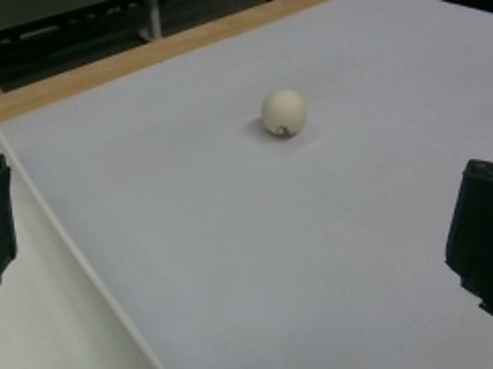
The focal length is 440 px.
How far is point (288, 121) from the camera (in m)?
0.38
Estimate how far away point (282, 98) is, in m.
0.38
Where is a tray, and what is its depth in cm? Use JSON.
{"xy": [58, 347], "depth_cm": 24.9}
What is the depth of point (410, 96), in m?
0.43
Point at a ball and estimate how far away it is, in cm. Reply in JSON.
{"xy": [284, 109], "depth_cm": 37.5}
